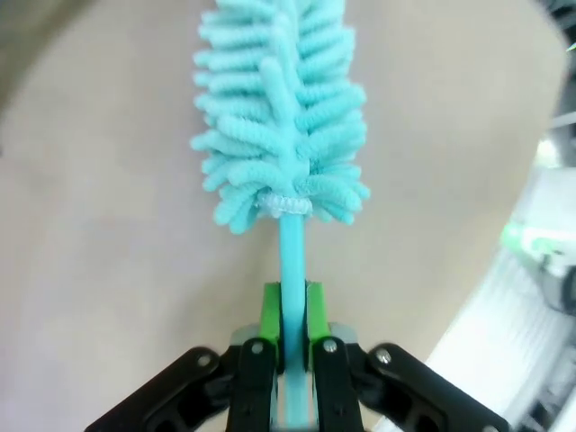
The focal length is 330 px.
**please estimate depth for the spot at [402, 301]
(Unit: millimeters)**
About 263 mm

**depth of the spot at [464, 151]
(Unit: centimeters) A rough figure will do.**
About 28 cm

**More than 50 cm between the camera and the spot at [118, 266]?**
No

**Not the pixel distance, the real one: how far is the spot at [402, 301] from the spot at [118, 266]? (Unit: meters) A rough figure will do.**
About 0.23 m

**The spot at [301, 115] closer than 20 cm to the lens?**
Yes

